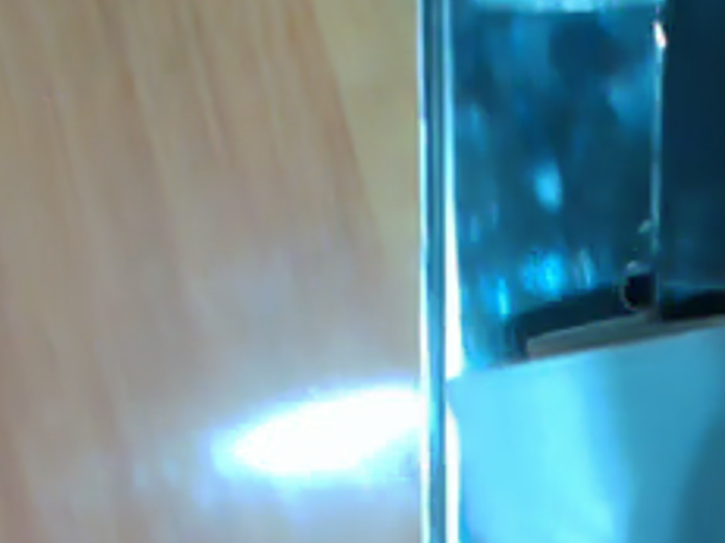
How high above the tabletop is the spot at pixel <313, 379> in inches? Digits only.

0.0

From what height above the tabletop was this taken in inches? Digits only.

13.5

